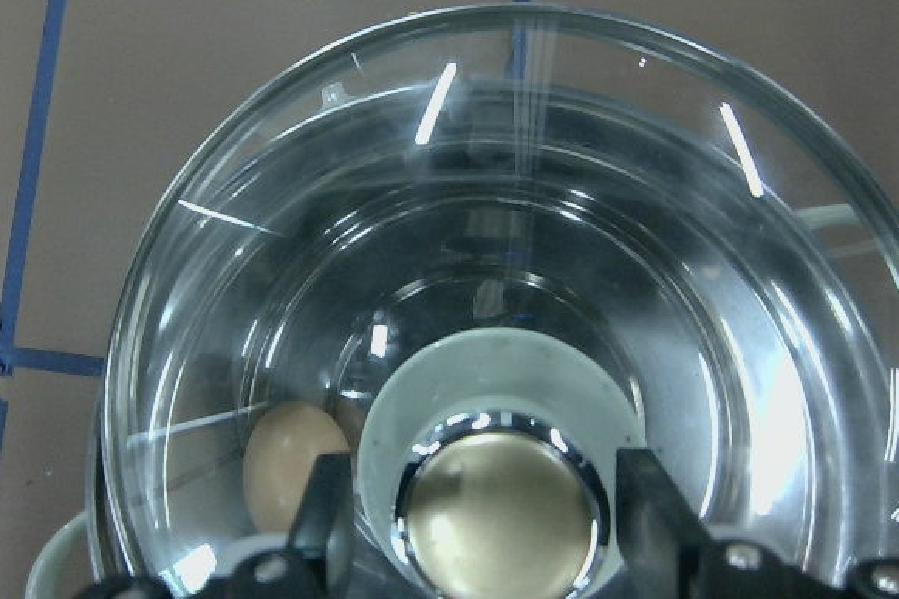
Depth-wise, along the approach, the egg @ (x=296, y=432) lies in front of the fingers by 100 millimeters.
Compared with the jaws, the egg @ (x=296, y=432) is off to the left.
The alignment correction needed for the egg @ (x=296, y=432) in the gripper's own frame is 60 millimeters to the left and 28 millimeters down.
